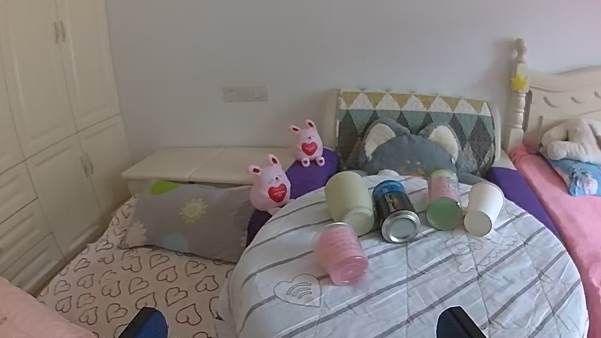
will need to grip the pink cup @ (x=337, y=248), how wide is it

Probably around 6.1cm.

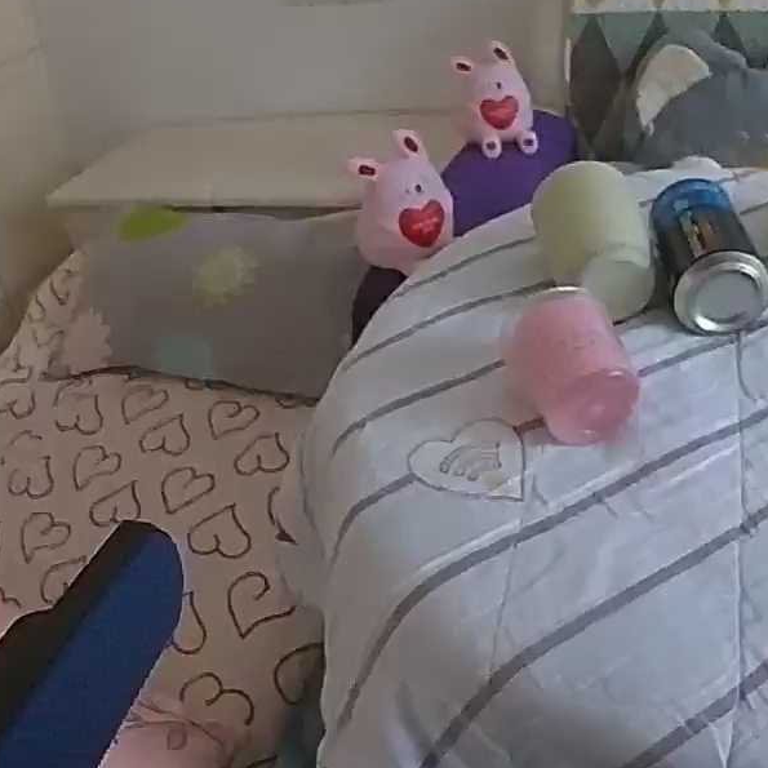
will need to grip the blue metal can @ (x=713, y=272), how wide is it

Probably around 6.2cm.

